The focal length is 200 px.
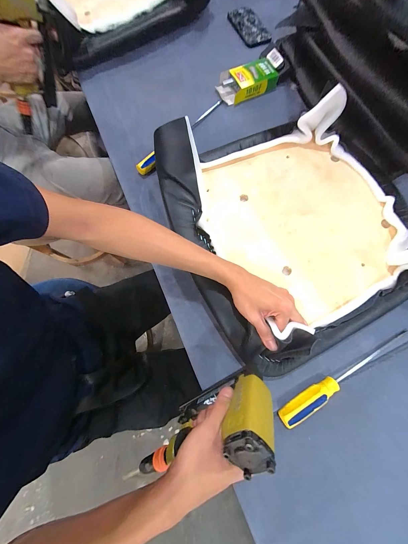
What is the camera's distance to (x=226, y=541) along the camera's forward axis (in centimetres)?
97.4

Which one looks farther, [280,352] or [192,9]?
[192,9]

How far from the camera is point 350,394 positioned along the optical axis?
1.238 ft

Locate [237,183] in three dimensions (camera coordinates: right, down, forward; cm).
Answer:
(7.0, -18.9, 42.8)

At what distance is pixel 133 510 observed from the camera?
0.734ft

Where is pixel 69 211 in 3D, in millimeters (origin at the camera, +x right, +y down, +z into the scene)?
(-177, -80, 264)

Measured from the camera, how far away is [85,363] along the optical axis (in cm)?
40.3

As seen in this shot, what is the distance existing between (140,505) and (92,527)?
61 mm

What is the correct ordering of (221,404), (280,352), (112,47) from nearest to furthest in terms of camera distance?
1. (221,404)
2. (280,352)
3. (112,47)

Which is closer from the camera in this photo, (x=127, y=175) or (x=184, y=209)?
(x=184, y=209)

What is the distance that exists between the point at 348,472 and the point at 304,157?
23.39 inches

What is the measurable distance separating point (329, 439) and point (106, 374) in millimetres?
423

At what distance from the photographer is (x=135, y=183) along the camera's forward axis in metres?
0.482

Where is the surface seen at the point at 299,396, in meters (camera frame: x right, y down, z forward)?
(0.166, 0.216, 0.365)

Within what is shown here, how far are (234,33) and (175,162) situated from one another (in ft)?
1.922

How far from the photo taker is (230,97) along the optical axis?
21.58 inches

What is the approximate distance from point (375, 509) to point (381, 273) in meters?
0.383

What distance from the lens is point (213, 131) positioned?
52.6cm

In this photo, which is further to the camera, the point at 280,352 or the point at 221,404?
the point at 280,352

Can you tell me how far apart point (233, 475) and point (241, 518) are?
120.7 centimetres

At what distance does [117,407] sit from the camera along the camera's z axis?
0.425 meters

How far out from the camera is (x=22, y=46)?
1.314ft

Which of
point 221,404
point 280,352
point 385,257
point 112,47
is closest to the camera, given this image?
point 221,404
